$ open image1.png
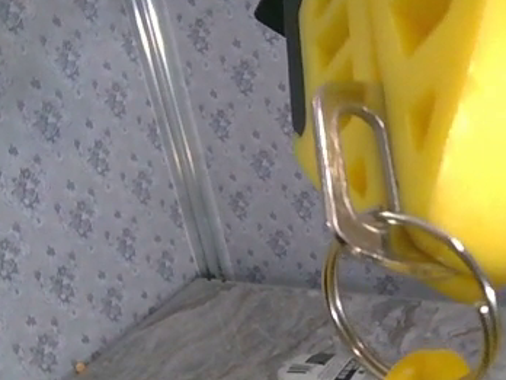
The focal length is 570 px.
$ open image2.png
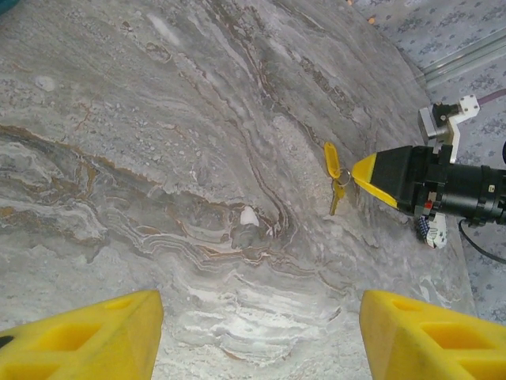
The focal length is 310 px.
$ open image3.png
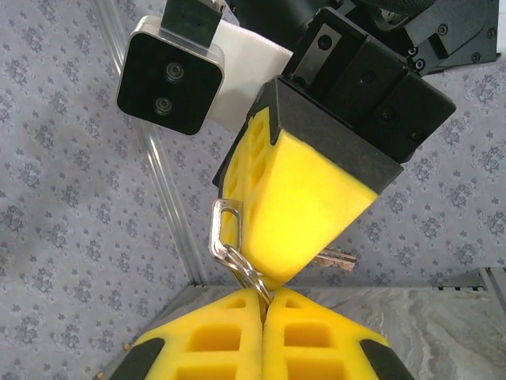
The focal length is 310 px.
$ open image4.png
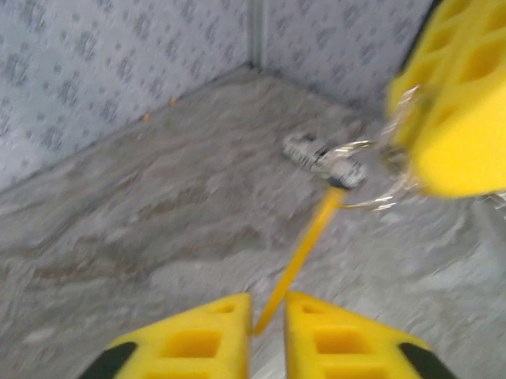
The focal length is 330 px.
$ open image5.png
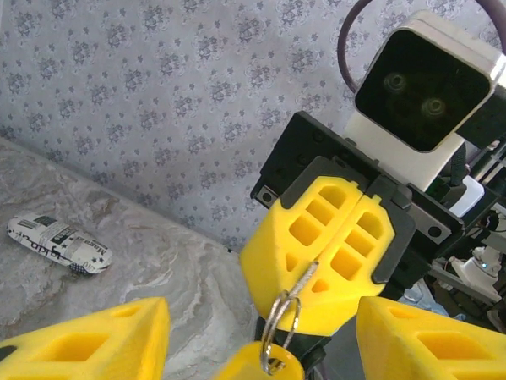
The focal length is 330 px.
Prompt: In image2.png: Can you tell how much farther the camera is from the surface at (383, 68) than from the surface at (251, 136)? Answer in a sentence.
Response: Behind the surface at (251, 136), at a greater camera distance, sits the surface at (383, 68), by 281 mm.

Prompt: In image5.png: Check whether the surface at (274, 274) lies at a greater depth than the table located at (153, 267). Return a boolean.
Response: False

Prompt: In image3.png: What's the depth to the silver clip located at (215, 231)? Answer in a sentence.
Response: The camera is separated from the silver clip located at (215, 231) by 86 mm.

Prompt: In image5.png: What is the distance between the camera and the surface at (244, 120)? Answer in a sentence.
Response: The camera's distance to the surface at (244, 120) comes out to 704 mm.

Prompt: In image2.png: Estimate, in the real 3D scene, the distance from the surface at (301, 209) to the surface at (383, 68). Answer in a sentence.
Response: The straight-line distance between the surface at (301, 209) and the surface at (383, 68) is 410 mm.

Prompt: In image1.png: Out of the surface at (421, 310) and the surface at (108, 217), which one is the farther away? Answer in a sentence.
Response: Looking at the surface at (421, 310) and the surface at (108, 217), the one further back is the surface at (108, 217).

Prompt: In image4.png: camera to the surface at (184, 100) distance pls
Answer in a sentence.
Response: Relative to the camera, the surface at (184, 100) sits at a depth of 751 mm.

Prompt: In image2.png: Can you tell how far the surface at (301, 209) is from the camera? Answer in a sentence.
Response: The z-distance from the camera to the surface at (301, 209) is 332 mm.

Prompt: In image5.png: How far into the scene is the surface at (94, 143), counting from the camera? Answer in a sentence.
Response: From the lens, the surface at (94, 143) is about 765 mm away.

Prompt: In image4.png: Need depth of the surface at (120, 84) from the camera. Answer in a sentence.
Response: The surface at (120, 84) lies at roughly 650 mm from the camera.

